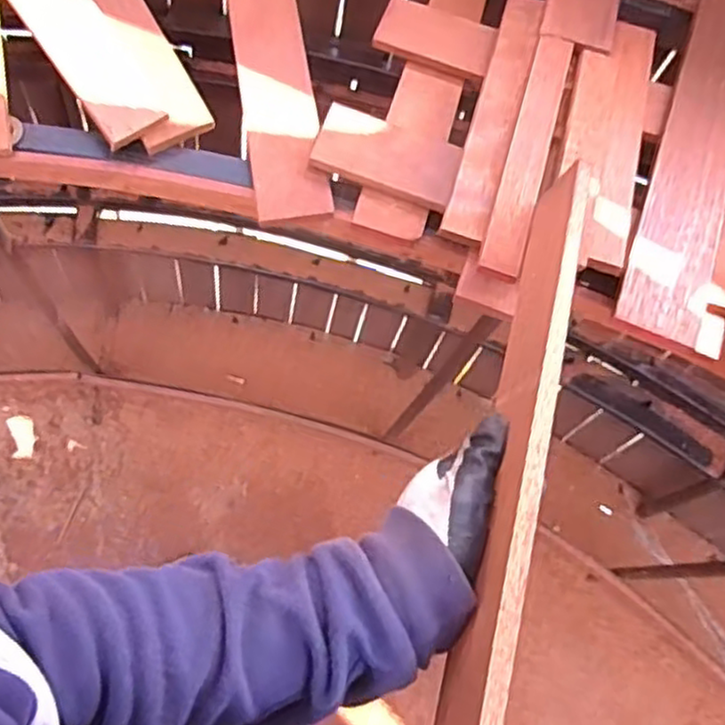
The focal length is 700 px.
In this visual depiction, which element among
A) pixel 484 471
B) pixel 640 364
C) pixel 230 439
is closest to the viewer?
pixel 484 471

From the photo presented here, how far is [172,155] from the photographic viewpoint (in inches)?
23.57

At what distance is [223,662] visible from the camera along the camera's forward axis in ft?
1.187

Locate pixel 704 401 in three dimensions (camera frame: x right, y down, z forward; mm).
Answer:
(534, 56, 1177)

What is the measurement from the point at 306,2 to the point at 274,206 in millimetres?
448

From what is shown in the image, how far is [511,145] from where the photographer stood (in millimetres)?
574

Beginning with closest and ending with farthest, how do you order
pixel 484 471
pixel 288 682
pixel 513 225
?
pixel 288 682
pixel 484 471
pixel 513 225

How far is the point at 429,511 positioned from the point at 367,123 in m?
0.355

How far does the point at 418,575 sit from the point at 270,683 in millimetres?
96

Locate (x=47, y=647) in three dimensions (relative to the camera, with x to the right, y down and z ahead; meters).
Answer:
(-0.149, 0.134, 0.328)

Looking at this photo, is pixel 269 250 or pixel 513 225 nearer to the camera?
pixel 513 225

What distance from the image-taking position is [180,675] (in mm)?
354

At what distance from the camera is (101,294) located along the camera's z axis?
4.417 ft

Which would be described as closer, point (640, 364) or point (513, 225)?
point (513, 225)

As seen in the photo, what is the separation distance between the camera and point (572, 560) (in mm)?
1362

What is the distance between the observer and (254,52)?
61.2 cm

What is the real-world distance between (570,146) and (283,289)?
86.3 centimetres

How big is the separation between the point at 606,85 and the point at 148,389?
101.5 centimetres

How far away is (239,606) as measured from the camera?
37.3cm

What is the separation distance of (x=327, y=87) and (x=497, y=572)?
0.752 metres

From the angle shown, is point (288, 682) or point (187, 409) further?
point (187, 409)

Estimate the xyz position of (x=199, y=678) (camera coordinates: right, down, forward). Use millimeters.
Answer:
(-83, 157, 358)

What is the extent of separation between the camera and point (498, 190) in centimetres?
55.8
